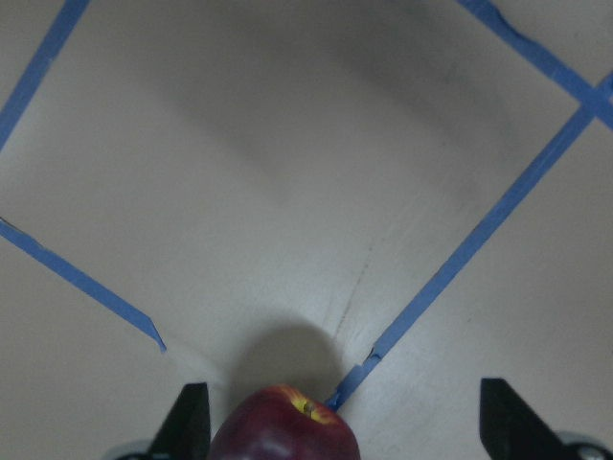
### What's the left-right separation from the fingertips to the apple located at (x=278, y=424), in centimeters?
Just about 2.7 cm left.

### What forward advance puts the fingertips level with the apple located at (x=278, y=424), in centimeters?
That'd be 5.5 cm.

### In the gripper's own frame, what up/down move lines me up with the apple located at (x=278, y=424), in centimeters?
Shift 4.4 cm down.

